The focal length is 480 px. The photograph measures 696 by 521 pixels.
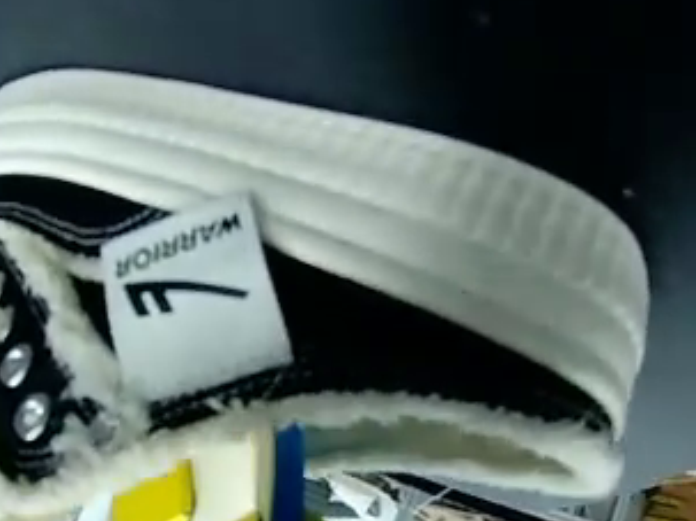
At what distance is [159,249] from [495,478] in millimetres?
103

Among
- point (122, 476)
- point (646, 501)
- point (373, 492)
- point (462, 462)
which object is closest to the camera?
point (122, 476)

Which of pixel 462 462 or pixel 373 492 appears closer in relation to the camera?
pixel 462 462

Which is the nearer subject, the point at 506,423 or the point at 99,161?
the point at 506,423

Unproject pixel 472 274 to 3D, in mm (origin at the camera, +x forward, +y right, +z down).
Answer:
(84, 22, 2)

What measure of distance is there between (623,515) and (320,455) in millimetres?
1386

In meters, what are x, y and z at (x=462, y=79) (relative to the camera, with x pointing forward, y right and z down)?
(0.080, 0.021, -0.032)

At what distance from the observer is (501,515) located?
1.17m

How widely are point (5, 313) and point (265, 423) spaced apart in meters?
0.08

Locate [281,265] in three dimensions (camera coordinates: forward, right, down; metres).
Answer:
(0.091, -0.013, 0.001)

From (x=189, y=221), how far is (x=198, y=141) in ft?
0.07

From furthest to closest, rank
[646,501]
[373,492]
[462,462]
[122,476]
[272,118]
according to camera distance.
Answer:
[646,501], [373,492], [462,462], [272,118], [122,476]

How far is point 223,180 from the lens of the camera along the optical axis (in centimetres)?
9.7

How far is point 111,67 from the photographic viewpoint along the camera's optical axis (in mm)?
110

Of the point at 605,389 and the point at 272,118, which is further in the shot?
the point at 272,118

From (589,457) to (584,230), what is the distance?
1.74 inches

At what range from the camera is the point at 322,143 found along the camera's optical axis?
0.10m

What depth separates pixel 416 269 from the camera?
0.282 feet

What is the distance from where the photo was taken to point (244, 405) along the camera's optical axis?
0.263 feet

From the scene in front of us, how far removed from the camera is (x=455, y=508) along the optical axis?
126.4cm

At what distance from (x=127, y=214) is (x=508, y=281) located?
8.1 cm

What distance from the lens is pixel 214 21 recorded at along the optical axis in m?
0.09

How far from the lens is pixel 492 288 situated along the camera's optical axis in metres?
0.08
